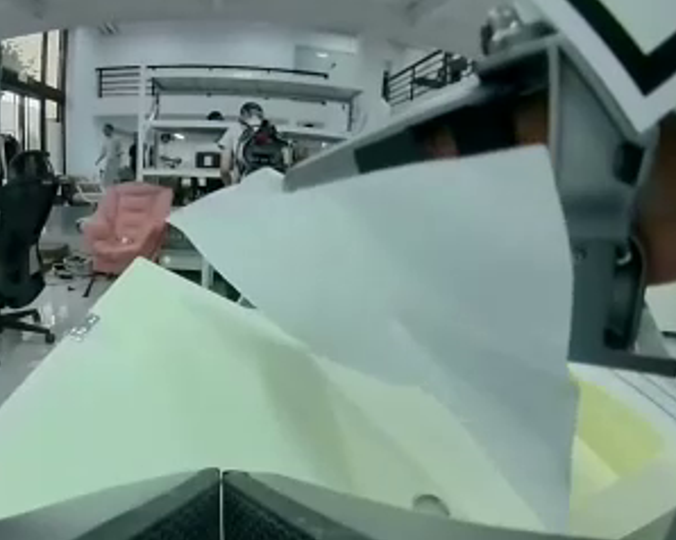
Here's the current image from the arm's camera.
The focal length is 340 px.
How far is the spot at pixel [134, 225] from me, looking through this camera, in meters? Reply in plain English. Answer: The depth of the spot at pixel [134, 225] is 2.45 m.
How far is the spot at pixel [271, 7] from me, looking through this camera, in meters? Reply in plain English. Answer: The depth of the spot at pixel [271, 7] is 2.97 m.
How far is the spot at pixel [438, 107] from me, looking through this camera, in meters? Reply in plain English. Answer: The depth of the spot at pixel [438, 107] is 0.12 m.
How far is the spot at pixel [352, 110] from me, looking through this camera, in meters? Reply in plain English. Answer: The depth of the spot at pixel [352, 110] is 3.37 m.
